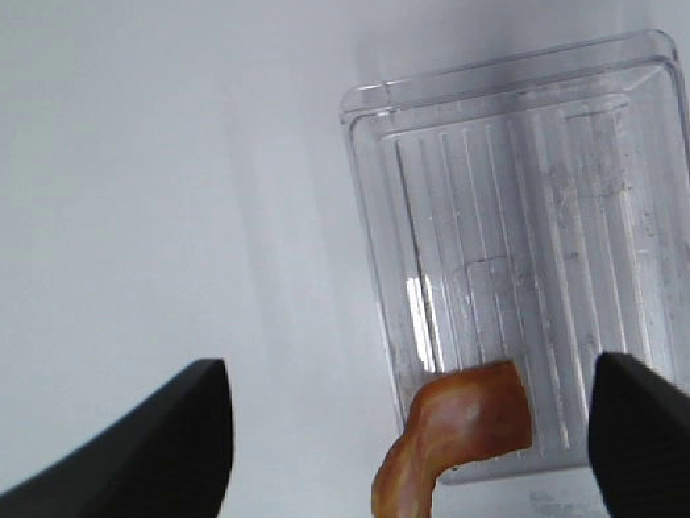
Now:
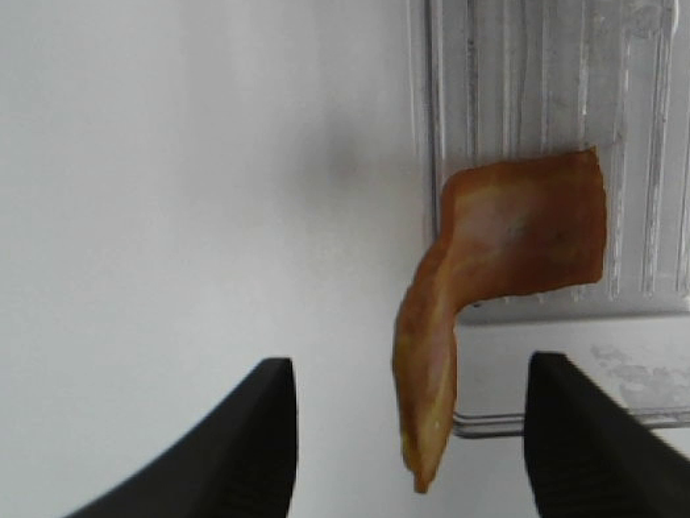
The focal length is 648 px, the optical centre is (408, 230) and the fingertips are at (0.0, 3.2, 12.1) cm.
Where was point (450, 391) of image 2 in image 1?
out of view
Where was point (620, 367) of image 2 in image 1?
[544, 505]
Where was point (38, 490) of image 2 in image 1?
out of view
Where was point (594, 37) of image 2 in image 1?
[499, 294]
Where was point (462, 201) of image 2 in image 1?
[432, 401]
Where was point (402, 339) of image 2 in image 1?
[375, 496]
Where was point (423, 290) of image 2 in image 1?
[386, 467]
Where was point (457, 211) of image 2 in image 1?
[426, 409]
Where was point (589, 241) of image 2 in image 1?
[519, 420]
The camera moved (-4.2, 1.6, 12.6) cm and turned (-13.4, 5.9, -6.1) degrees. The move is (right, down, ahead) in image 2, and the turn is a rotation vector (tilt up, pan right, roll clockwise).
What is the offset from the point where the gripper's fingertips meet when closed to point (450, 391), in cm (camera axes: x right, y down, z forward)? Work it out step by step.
Match in image 1: out of view, so can't triangulate
Estimated depth ≈ 14.3 cm
Right of the camera = (x - centre x) · depth / focal length = (450 - 408) · 14.3 / 648 = 0.9 cm
Down from the camera = (y - centre y) · depth / focal length = (391 - 230) · 14.3 / 648 = 3.6 cm
Offset = (right, down, depth) - fingertips = (0.9, 3.6, 14.3) - (0.0, 3.2, 12.1) = (0.9, 0.4, 2.2) cm
Would the fingertips close on that exact spot? no
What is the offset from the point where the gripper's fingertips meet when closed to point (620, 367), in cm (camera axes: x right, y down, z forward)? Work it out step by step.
Match in image 1: (544, 505)
Lens distortion: small
Corrected for the turn = (544, 505) rotated by (13.4, -5.9, 6.1) degrees = (449, 345)
Parallax in x = 449 - 620 = -171 px
Pixels from centre = 449 - 408 = 41 px
Depth = (focal length · move right - pixels from centre · move ahead) / parallax = (648 · (-4.2) - 41 · 12.6) / (-171) = (-2721.6 - 516.6) / (-171) = -3238.2 / (-171) = 18.9 cm
Right of the camera = (x - centre x) · depth / focal length = (620 - 408) · 18.9 / 648 = 6.2 cm
Down from the camera = (y - centre y) · depth / focal length = (367 - 230) · 18.9 / 648 = 4.0 cm
Offset = (right, down, depth) - fingertips = (6.2, 4.0, 18.9) - (0.0, 3.2, 12.1) = (6.2, 0.8, 6.8) cm
Would the fingertips close on that exact spot? no
